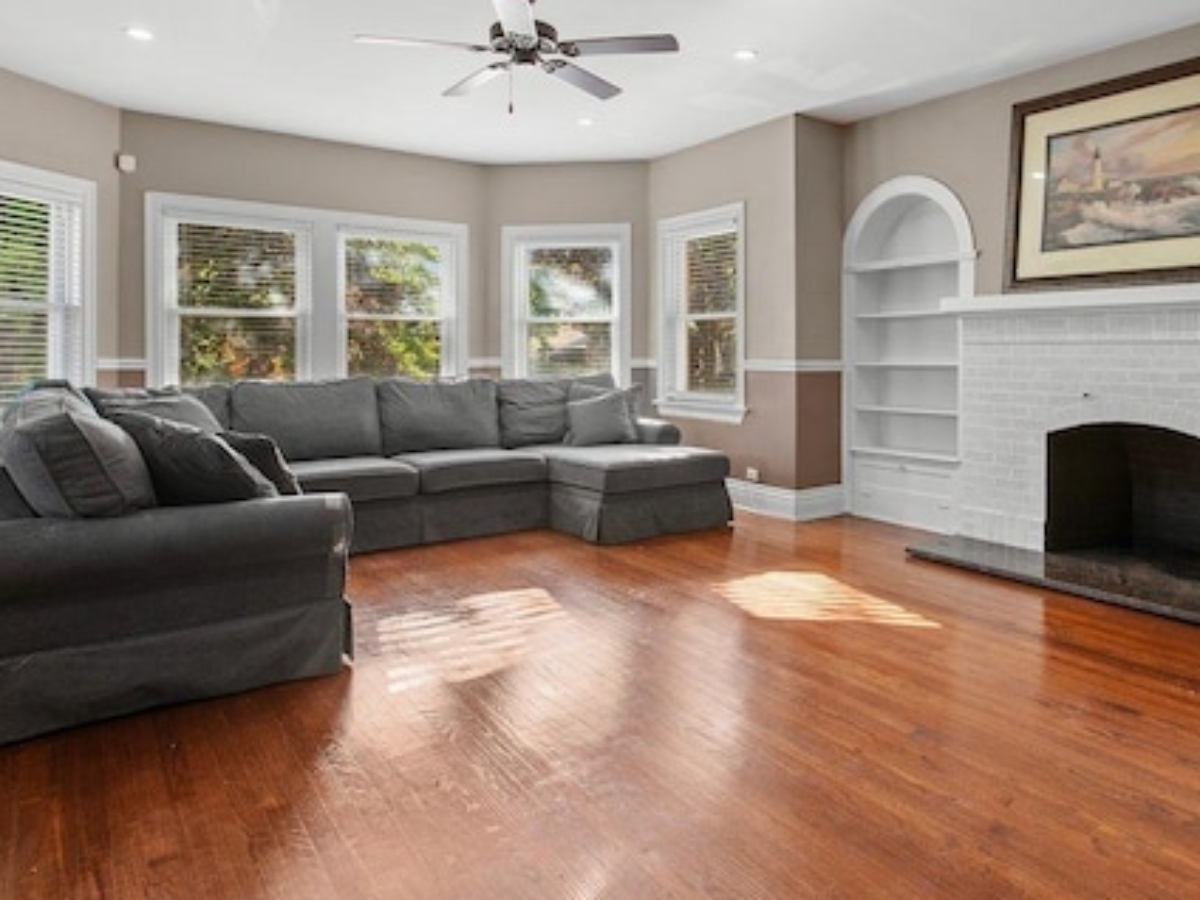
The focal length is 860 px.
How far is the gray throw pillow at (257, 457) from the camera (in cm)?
345.9
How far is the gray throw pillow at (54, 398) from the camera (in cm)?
324.2
